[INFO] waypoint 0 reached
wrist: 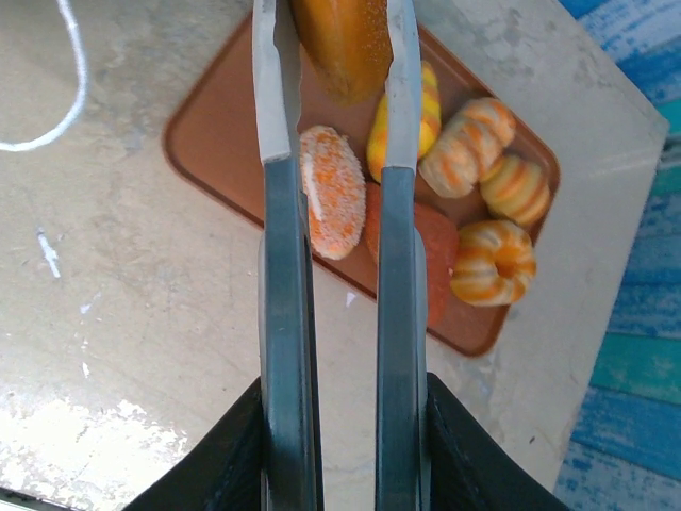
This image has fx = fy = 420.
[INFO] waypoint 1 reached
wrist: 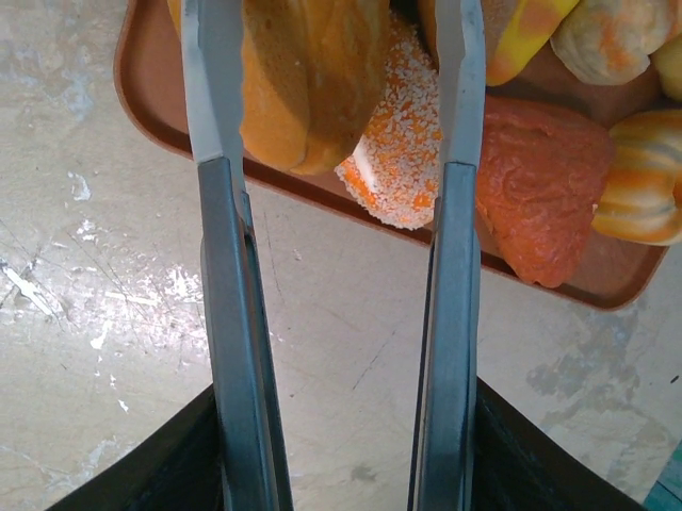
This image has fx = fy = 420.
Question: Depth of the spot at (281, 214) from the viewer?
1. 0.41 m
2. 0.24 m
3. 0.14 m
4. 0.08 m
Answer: 2

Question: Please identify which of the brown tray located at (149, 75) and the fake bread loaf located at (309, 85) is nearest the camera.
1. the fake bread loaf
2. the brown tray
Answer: 1

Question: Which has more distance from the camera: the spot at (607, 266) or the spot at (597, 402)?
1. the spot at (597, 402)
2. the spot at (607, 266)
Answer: 1

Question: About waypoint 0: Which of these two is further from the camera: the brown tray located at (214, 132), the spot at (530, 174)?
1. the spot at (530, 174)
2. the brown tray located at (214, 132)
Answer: 1

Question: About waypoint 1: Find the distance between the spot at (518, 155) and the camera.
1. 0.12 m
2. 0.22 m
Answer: 2

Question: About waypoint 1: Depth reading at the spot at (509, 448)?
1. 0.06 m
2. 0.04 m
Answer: 1

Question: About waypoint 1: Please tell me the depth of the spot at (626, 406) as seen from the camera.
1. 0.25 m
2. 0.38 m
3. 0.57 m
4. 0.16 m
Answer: 2

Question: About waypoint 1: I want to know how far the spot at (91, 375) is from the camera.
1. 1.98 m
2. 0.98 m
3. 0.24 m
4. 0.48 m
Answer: 3

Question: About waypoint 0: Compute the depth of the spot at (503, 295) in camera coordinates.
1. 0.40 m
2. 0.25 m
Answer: 1

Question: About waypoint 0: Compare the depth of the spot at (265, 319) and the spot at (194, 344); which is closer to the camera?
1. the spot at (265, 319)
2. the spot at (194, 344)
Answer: 1

